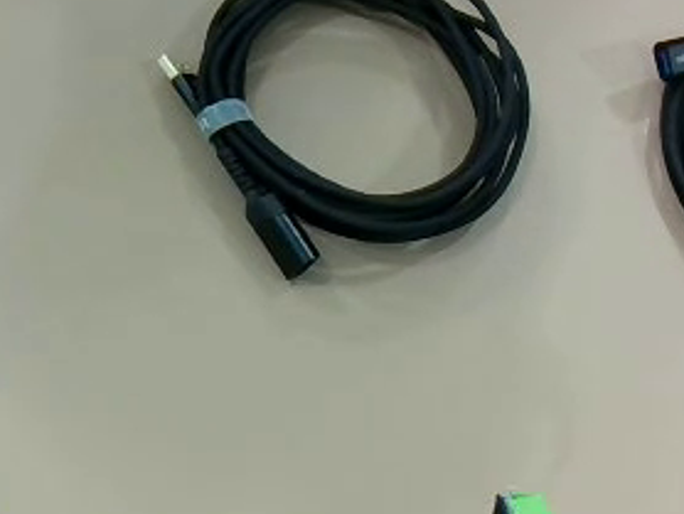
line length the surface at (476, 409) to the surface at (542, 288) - 5.8 cm
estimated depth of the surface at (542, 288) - 35.5 cm
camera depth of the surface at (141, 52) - 36.4 cm
